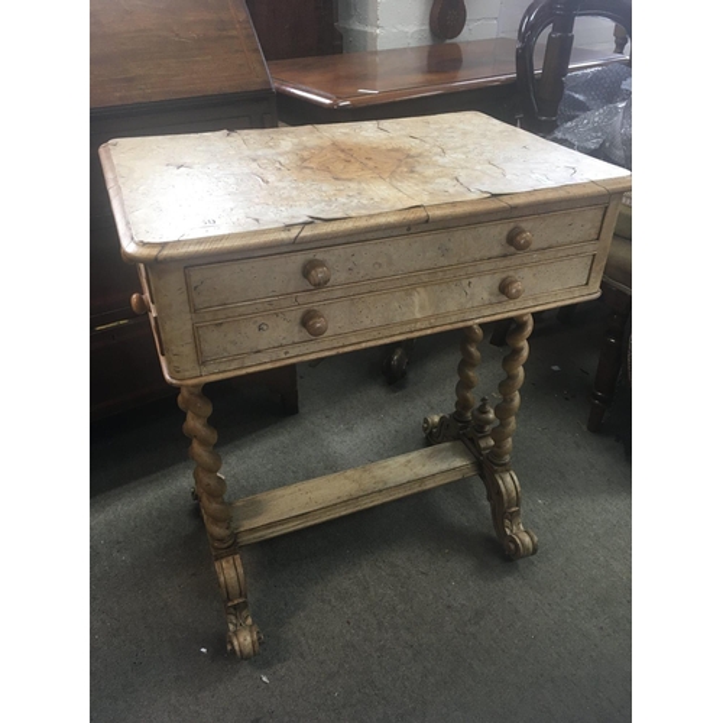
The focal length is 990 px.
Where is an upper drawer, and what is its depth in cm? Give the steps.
Location: (382, 259)
Edges: (188, 291), (602, 219)
Size in the image = √((602 − 188)² + (291 − 219)²) = 420 px
Actual size ≈ 56.0 cm
Distance = focal length × actual size / size in the image = 990 × 56.0 / 420 = 132.0 cm
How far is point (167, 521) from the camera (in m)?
1.83
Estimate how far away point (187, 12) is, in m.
1.76
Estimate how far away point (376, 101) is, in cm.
187.5
